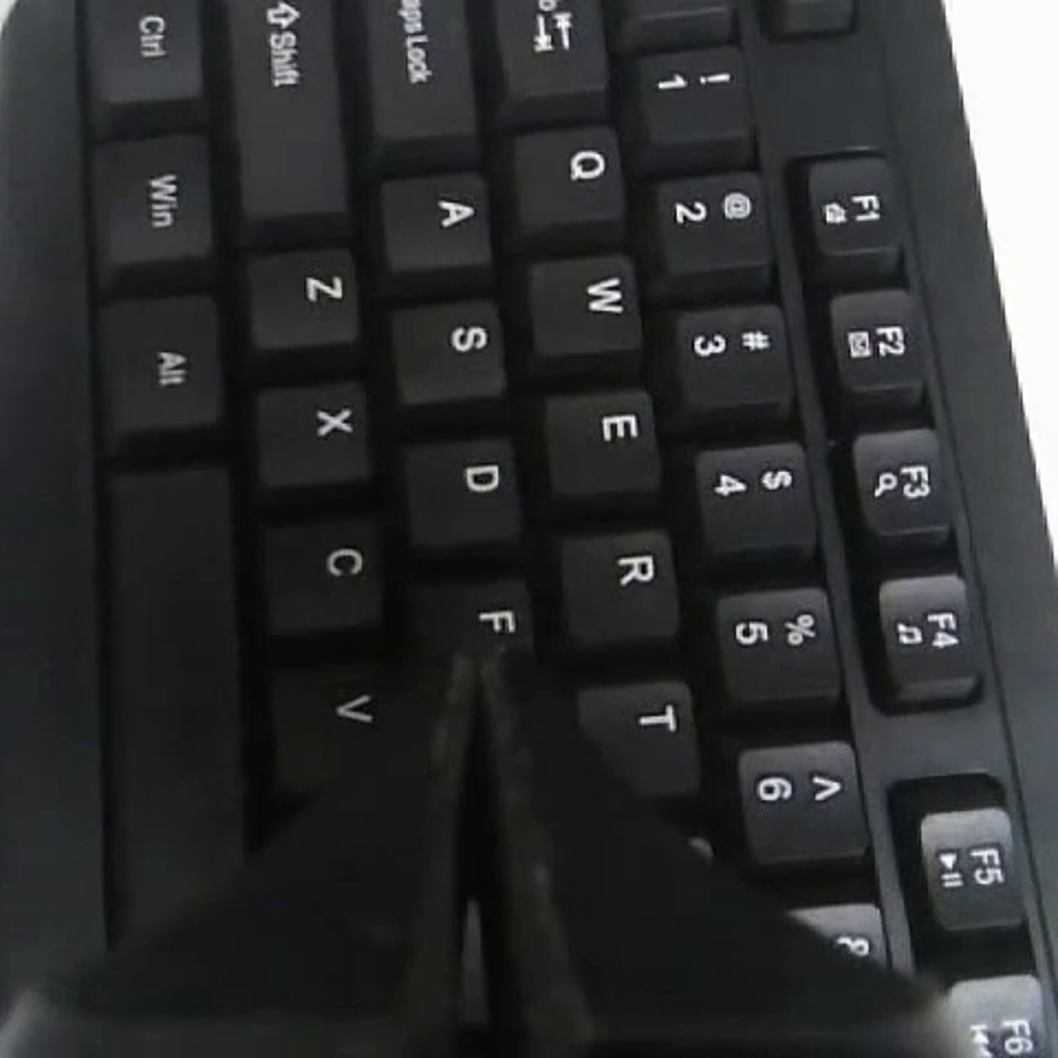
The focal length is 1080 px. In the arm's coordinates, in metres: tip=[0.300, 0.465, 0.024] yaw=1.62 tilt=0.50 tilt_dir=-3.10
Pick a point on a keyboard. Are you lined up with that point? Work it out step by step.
Keyboard: pixel (563, 331)
Spot straight below the gripper: (470, 772)
Offset right in the image: about 0.012 m
Offset up in the image: about 0.057 m
Image right, in the arm's axes = (cos(yaw), sin(yaw)) = (cos(1.62), sin(1.62)) = (-0.049, 0.999)
Image up, in the arm's axes = (-sin(yaw), cos(yaw)) = (-0.999, -0.049)
Move = offset right * image right + offset up * image up = 0.012 * (-0.049, 0.999) + 0.057 * (-0.999, -0.049) = (-0.058, 0.009) m
Target = tip + move = (0.300, 0.465) + (-0.058, 0.009) = (0.242, 0.474) m
Length of the move = sqrt((-0.058)^2 + 0.009^2) = 0.059 m
Lined up (within 0.02 m)? 0.059 >= 0.02, so no
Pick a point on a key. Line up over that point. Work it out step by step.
Key: pixel (150, 181)
Spot straight below the gripper: (470, 772)
Offset right in the image: about -0.045 m
Offset up in the image: about 0.078 m
Image right, in the arm's axes = (cos(yaw), sin(yaw)) = (cos(1.62), sin(1.62)) = (-0.049, 0.999)
Image up, in the arm's axes = (-sin(yaw), cos(yaw)) = (-0.999, -0.049)
Move = offset right * image right + offset up * image up = -0.045 * (-0.049, 0.999) + 0.078 * (-0.999, -0.049) = (-0.076, -0.049) m
Target = tip + move = (0.300, 0.465) + (-0.076, -0.049) = (0.224, 0.416) m
Length of the move = sqrt((-0.076)^2 + (-0.049)^2) = 0.090 m
Lined up before the move (within 0.02 m)? 0.090 >= 0.02, so no
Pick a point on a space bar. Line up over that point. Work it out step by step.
Space bar: pixel (170, 726)
Spot straight below the gripper: (470, 772)
Offset right in the image: about -0.038 m
Offset up in the image: about 0.005 m
Image right, in the arm's axes = (cos(yaw), sin(yaw)) = (cos(1.62), sin(1.62)) = (-0.049, 0.999)
Image up, in the arm's axes = (-sin(yaw), cos(yaw)) = (-0.999, -0.049)
Move = offset right * image right + offset up * image up = -0.038 * (-0.049, 0.999) + 0.005 * (-0.999, -0.049) = (-0.003, -0.038) m
Target = tip + move = (0.300, 0.465) + (-0.003, -0.038) = (0.297, 0.427) m
Length of the move = sqrt((-0.003)^2 + (-0.038)^2) = 0.038 m
Lined up before the move (within 0.02 m)? 0.038 >= 0.02, so no
